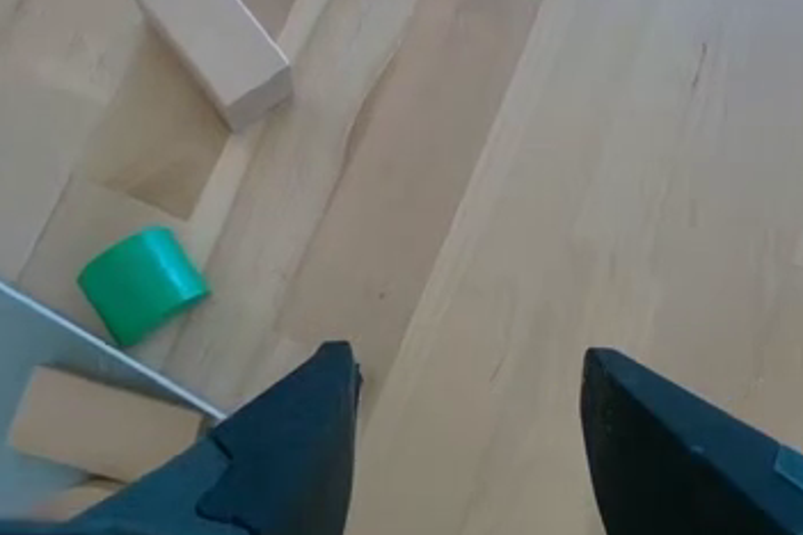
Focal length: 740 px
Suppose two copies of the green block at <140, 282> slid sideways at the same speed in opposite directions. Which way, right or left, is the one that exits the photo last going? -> right
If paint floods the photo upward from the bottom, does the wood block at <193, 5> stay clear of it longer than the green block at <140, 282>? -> yes
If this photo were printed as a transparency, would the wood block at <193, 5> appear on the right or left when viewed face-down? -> right
